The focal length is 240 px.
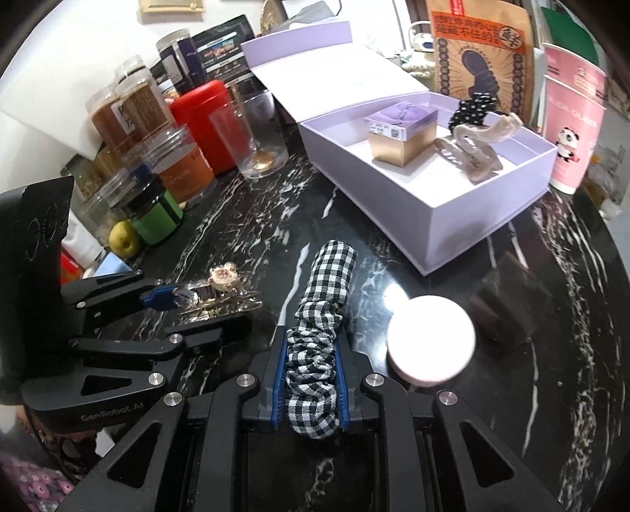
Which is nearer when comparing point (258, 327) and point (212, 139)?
point (258, 327)

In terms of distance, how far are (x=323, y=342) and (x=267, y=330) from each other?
3.06 inches

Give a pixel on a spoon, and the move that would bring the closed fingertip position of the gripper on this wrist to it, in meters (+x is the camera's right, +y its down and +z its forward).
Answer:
(263, 161), offset (-0.062, -0.176, 0.160)

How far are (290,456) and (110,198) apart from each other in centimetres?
39.2

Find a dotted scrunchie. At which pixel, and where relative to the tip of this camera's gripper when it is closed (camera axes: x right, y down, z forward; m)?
[473,106], offset (0.156, -0.193, 0.026)

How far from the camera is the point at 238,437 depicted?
54 millimetres

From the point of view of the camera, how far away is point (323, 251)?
5.07 inches

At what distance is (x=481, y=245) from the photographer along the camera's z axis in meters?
0.158

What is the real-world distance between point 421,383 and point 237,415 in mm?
88

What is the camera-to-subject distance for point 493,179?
11.8 centimetres

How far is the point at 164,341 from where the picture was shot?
0.099 m

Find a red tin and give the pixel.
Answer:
(205, 122)

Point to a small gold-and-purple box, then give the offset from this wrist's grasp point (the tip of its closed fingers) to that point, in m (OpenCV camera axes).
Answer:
[398,136], offset (0.086, -0.168, 0.075)

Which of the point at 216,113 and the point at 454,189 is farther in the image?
the point at 216,113

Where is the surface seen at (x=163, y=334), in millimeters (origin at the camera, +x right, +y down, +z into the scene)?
(-135, 61, 189)

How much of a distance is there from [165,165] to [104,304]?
0.760ft

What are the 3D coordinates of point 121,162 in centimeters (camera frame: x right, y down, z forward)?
(-29.0, -16.3, 26.3)

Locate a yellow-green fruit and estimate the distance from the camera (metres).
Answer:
(124, 238), 0.263 metres

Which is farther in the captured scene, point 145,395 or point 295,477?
point 295,477

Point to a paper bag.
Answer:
(480,51)

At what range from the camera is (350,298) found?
0.539 ft

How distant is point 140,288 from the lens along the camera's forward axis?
13.6 cm

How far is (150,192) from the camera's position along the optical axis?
24.4 centimetres
